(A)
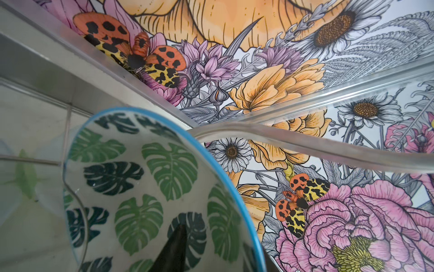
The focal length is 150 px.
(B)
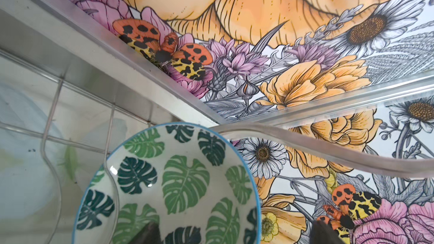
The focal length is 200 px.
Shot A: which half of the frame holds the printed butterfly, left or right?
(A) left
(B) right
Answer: B
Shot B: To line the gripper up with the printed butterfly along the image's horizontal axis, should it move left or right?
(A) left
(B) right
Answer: A
